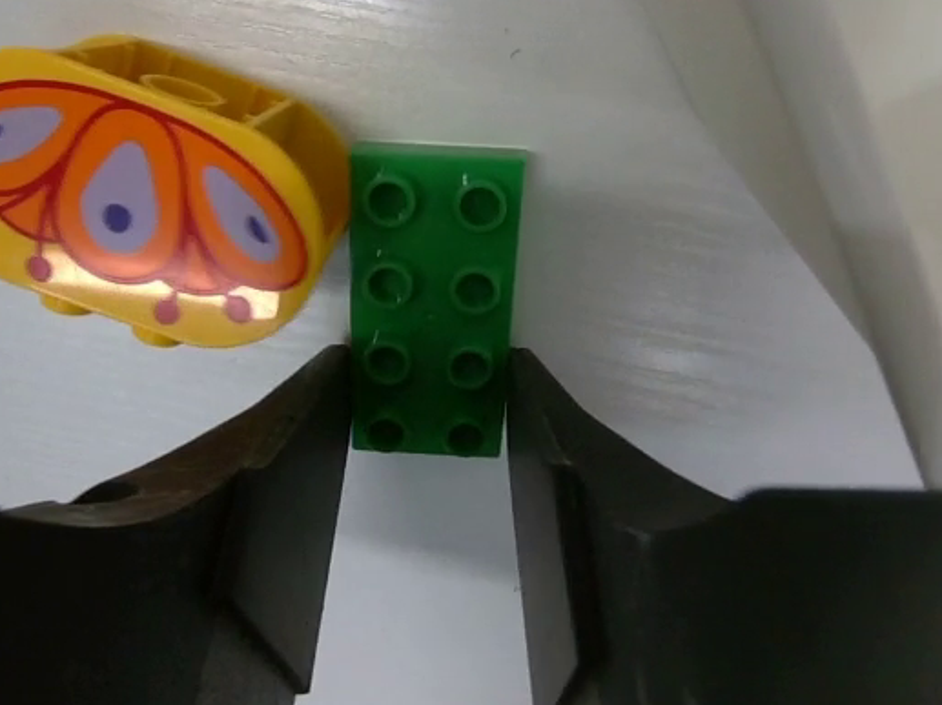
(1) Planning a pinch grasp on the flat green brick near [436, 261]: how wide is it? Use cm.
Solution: 3.1cm
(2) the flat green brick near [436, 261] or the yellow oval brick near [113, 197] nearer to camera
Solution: the yellow oval brick
